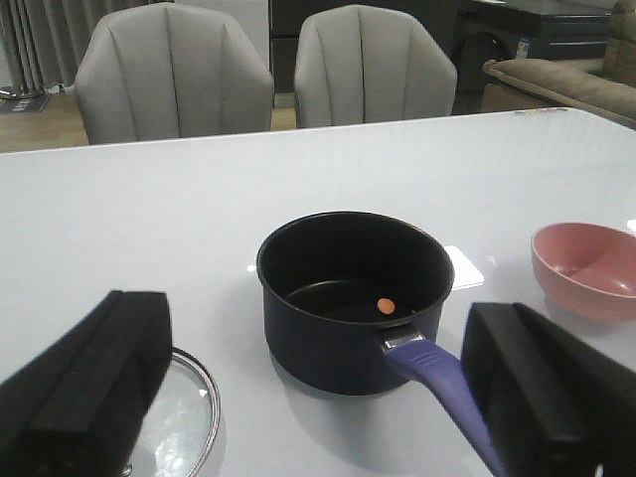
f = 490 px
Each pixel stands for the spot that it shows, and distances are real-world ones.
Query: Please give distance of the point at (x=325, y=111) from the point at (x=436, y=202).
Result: 28.5 inches
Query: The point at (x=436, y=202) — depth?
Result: 27.8 inches
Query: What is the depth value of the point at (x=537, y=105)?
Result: 66.3 inches
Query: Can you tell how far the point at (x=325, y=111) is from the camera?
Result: 53.5 inches
